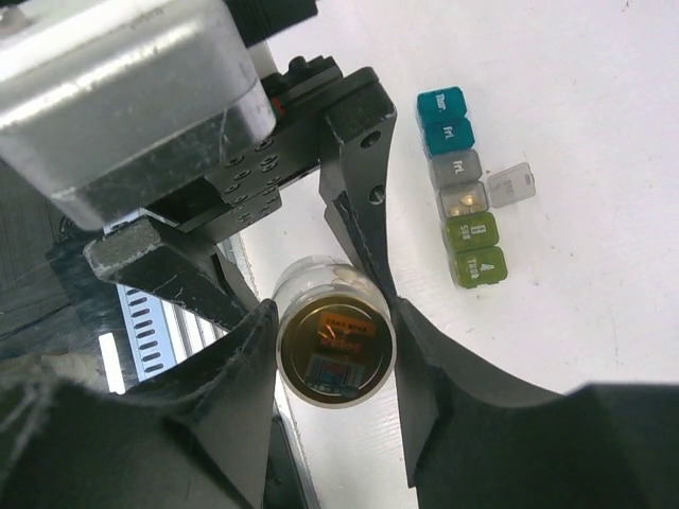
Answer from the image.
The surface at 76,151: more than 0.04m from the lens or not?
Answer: yep
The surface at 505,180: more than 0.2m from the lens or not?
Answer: yep
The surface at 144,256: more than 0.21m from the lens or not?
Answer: nope
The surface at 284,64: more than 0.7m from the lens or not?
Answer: nope
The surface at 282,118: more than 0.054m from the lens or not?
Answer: yep
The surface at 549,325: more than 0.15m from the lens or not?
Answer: yep
